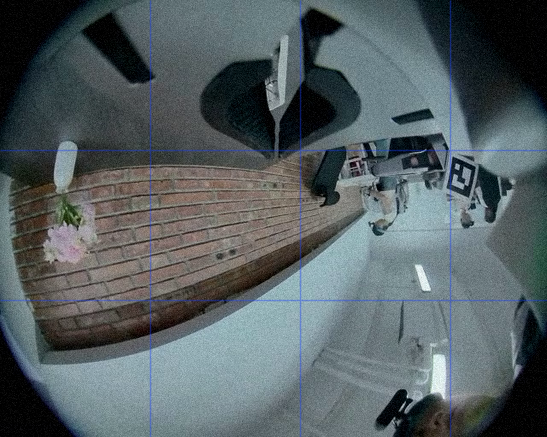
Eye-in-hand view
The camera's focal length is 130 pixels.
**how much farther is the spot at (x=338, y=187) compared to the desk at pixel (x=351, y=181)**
0.371 meters.

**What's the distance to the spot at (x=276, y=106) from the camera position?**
0.247 meters.

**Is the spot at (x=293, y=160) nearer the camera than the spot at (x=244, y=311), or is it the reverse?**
The spot at (x=244, y=311).

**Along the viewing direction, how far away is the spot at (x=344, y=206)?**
2.091 meters.

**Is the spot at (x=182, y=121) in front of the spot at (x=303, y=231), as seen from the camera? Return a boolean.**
True

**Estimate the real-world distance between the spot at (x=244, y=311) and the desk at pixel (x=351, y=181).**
1.863 meters.

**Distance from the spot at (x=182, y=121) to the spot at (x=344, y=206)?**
2.369 meters.

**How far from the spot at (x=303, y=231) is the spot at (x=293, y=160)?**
0.638 meters.

